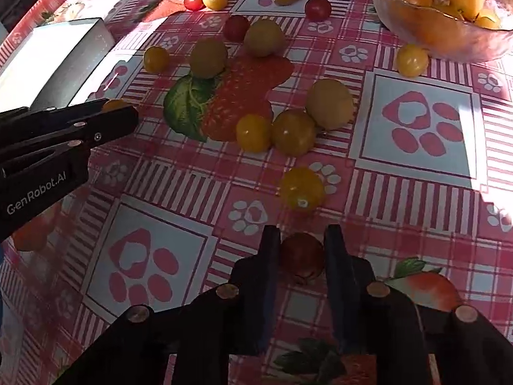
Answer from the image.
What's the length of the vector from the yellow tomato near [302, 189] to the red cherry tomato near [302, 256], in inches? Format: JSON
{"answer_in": 1.2}
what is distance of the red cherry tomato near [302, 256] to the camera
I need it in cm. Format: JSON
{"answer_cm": 11.3}
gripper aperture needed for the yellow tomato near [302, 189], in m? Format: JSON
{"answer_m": 0.021}
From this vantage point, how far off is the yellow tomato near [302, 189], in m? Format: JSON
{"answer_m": 0.131}
